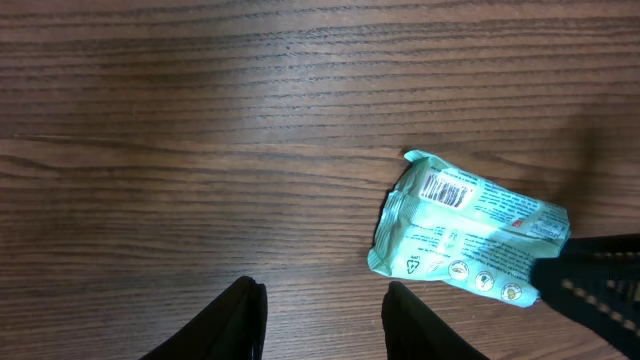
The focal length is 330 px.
1. Quick one: lateral offset from the jaws to the teal packet? A rough figure will do. Spell it out.
right nine centimetres
2. How deep is the teal packet relative to the fingertips, in the gripper's pointing direction? A rough figure will do. Spell it out.
nine centimetres
